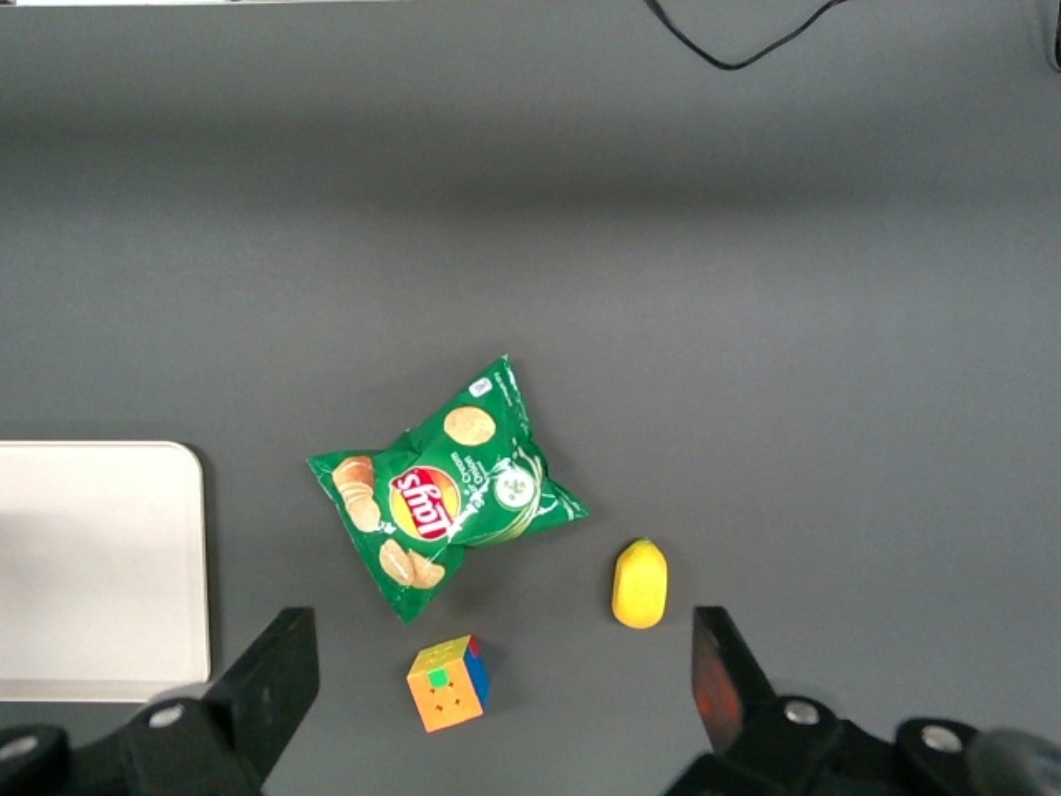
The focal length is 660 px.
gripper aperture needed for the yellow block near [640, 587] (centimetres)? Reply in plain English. Probably around 4.5 cm.
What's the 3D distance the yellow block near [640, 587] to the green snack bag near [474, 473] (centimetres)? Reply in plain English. I'd say 17.8 cm.
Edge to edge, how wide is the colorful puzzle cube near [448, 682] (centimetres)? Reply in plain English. The colorful puzzle cube near [448, 682]: about 6.4 cm.
